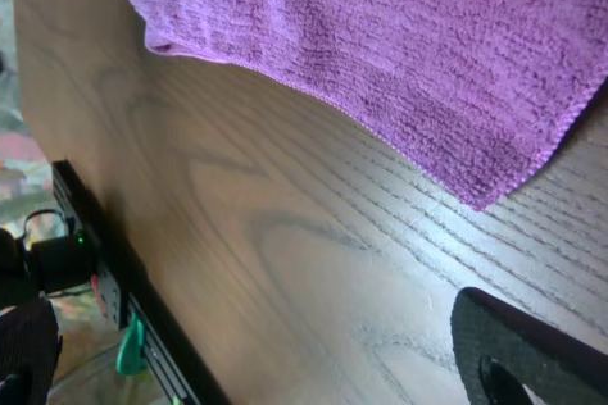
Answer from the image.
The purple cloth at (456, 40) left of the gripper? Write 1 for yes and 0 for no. 0
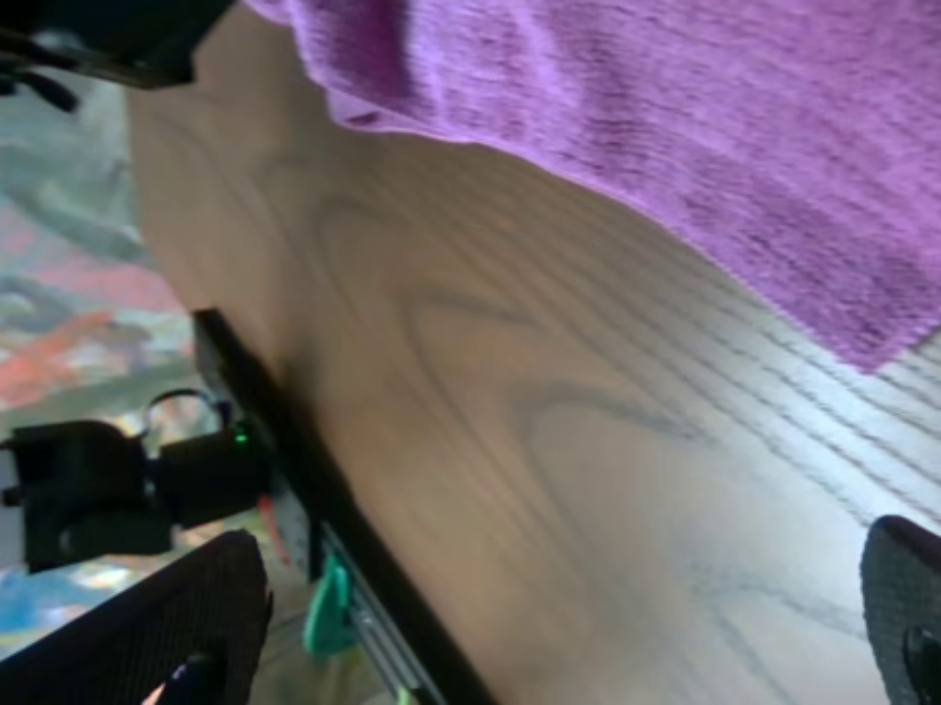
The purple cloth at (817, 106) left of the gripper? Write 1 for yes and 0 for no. 0
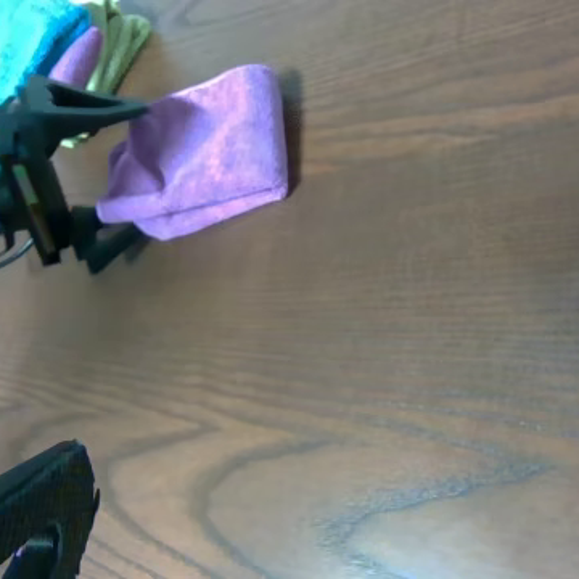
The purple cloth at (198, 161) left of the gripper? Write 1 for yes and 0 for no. 1
